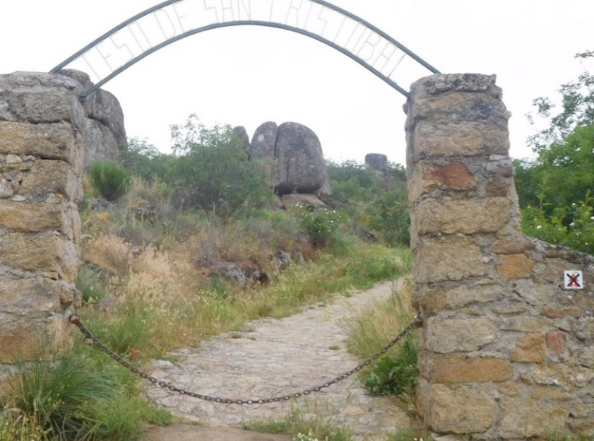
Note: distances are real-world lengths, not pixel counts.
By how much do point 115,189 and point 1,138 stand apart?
883 cm

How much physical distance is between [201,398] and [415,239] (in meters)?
2.13

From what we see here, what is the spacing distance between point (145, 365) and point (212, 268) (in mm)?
4916

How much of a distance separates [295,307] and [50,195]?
22.9 ft

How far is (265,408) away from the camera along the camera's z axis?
17.3ft

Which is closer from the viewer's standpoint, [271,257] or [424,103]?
[424,103]

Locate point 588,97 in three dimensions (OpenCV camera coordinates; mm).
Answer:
(6786, -2860, 14690)

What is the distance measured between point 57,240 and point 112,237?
224 inches

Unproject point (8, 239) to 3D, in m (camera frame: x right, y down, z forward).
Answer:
(-2.01, 0.14, 4.24)

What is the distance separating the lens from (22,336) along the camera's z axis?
4.13 m

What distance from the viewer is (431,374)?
4.44m

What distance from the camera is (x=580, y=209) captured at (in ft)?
22.2

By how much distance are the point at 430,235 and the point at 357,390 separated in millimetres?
1825

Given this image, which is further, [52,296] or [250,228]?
[250,228]

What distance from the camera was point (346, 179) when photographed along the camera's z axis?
30254mm

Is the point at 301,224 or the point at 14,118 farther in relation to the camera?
the point at 301,224

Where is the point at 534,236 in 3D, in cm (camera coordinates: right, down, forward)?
(235, 16, 626)

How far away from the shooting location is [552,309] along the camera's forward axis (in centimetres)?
442

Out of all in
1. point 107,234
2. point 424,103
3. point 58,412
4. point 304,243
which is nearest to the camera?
point 58,412

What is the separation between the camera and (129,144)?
60.3 feet

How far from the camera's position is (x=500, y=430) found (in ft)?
14.1

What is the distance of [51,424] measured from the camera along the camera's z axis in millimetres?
3804

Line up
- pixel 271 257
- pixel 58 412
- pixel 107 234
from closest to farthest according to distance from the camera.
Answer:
pixel 58 412 → pixel 107 234 → pixel 271 257
